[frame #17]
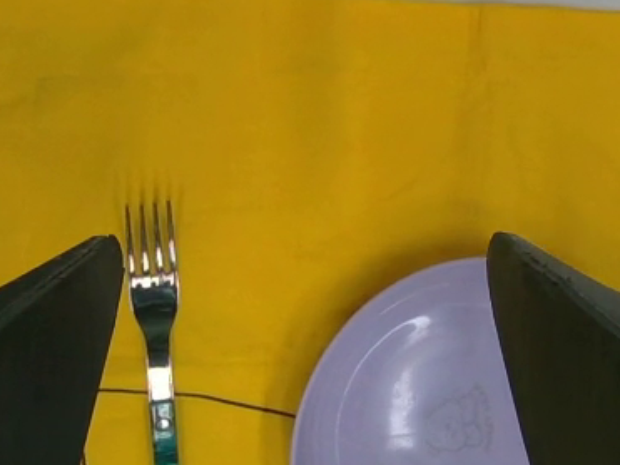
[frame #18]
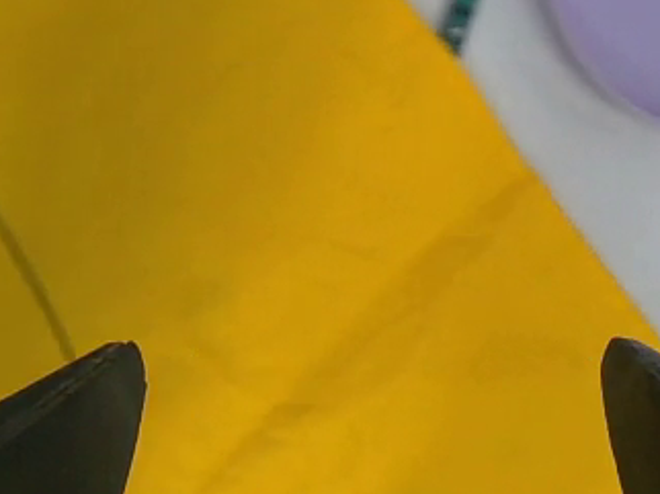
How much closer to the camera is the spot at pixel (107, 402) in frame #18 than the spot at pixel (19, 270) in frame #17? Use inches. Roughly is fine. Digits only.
7
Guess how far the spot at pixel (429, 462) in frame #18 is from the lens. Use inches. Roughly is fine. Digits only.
16
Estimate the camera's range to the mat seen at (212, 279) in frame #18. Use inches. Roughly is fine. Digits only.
14
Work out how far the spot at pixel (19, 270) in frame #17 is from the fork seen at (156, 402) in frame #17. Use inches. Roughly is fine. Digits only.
4
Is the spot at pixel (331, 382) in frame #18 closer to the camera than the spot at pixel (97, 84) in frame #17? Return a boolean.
False
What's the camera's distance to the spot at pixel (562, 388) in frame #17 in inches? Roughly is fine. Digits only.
4
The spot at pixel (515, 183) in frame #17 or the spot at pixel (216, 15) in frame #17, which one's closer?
spot at pixel (216, 15) in frame #17
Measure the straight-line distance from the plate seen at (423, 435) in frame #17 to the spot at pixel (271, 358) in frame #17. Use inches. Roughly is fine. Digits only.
4
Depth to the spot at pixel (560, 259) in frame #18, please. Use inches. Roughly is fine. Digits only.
17
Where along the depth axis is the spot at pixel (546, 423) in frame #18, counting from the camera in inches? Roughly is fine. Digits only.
17
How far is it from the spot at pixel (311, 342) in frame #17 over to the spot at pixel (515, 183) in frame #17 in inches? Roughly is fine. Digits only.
6
